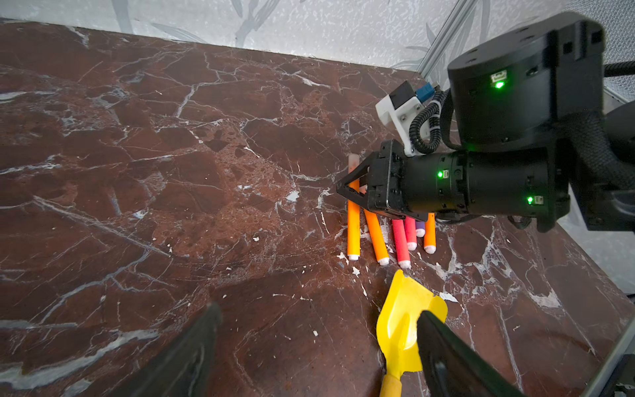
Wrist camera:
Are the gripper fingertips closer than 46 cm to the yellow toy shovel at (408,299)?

Yes.

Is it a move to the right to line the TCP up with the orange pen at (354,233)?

Yes.

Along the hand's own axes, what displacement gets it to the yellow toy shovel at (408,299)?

4.3 in to the right; 5.0 in down; 4.6 in forward.

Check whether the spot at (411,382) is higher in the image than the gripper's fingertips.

No.

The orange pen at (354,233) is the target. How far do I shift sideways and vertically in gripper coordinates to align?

2.1 in to the right; 3.3 in down.

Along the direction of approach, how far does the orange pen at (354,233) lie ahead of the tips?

7.1 in.

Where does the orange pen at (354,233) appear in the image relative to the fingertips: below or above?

Above.

